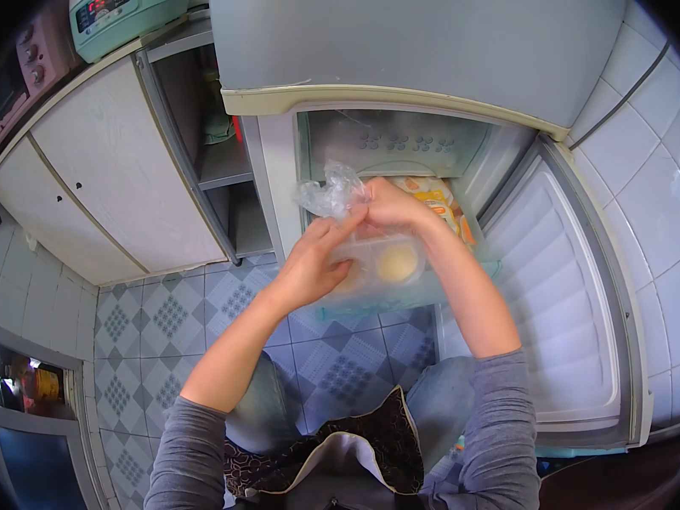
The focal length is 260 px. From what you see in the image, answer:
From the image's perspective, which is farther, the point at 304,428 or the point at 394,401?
the point at 304,428

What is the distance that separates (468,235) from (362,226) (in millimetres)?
268

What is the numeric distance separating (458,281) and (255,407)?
343mm

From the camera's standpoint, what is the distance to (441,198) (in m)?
0.53

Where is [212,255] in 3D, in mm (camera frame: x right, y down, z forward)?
(-425, -4, 803)

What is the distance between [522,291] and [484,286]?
0.608ft

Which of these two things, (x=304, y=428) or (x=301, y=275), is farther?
(x=304, y=428)

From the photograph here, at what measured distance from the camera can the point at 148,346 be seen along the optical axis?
700 millimetres

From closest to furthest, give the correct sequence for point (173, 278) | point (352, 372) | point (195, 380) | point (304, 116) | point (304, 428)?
point (195, 380)
point (304, 116)
point (304, 428)
point (352, 372)
point (173, 278)

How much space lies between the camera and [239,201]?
906 millimetres

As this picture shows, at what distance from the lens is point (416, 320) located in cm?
85.2

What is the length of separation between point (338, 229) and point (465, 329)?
20.4 centimetres

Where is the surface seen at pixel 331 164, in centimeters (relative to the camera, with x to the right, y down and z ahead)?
(-1.2, -12.7, 35.2)

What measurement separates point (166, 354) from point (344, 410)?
0.63 m

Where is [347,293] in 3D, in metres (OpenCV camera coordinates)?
(0.011, 0.056, 0.378)

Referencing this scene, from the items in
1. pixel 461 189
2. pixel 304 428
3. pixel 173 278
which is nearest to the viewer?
pixel 461 189

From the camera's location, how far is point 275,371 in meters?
0.40

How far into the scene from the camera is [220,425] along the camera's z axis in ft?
0.89

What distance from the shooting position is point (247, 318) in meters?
0.31

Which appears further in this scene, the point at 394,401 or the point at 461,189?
the point at 461,189

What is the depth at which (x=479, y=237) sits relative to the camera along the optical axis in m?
0.51

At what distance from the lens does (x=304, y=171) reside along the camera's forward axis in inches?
17.72

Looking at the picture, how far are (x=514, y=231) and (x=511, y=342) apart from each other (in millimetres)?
238
